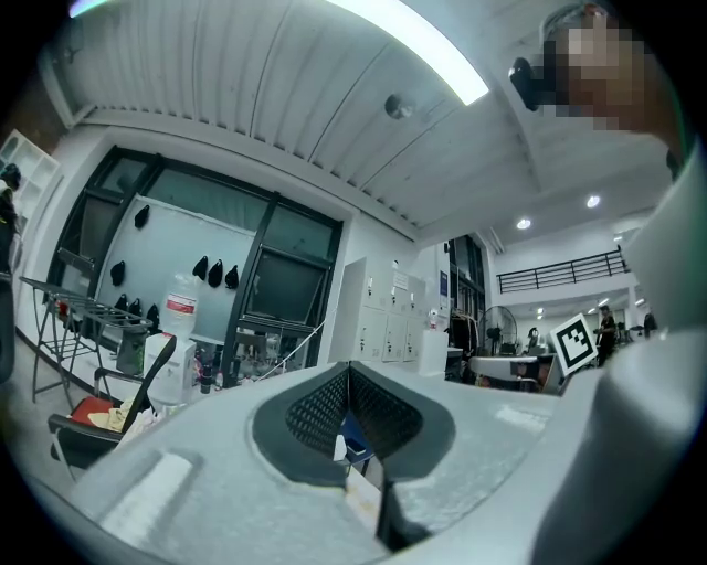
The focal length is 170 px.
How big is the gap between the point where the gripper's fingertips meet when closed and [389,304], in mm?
1490

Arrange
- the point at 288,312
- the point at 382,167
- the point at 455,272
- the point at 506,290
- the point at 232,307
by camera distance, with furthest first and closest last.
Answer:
1. the point at 506,290
2. the point at 455,272
3. the point at 288,312
4. the point at 382,167
5. the point at 232,307

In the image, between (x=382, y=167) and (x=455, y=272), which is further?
(x=455, y=272)

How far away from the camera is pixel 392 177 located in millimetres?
1779

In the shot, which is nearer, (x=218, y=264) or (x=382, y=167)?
(x=218, y=264)

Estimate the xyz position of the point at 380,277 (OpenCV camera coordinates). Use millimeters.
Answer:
(281, -25, 1538)

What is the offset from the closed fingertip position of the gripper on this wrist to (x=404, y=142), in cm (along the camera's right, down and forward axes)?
(53.0, -141.2, 122.1)

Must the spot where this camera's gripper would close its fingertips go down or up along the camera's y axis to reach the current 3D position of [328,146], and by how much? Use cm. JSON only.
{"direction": "up", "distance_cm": 149.2}

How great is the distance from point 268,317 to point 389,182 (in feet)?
7.297

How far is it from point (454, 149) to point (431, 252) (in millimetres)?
1927

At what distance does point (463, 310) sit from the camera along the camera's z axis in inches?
158.91

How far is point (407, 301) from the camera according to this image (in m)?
1.677

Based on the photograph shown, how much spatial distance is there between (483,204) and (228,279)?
3186 millimetres

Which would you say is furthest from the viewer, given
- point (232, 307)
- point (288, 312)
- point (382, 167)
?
point (288, 312)

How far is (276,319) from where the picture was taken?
6.366ft

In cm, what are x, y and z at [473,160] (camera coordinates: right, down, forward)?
(127.8, -124.7, 127.9)

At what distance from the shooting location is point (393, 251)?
2372 millimetres

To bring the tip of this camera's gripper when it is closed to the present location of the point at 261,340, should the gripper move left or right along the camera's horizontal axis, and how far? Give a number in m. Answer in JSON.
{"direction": "left", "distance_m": 1.016}

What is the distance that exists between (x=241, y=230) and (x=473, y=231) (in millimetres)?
2968

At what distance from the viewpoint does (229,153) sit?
1.323 meters

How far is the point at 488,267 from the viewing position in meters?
5.373

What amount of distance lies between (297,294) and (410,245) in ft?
6.216

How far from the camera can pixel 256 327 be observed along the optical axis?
1550 mm

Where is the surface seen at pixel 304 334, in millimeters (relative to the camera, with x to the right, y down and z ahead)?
(-525, 628, 1822)

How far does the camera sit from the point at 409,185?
1863 millimetres

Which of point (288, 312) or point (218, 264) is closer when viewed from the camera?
point (218, 264)

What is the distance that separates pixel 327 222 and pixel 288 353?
1813 millimetres
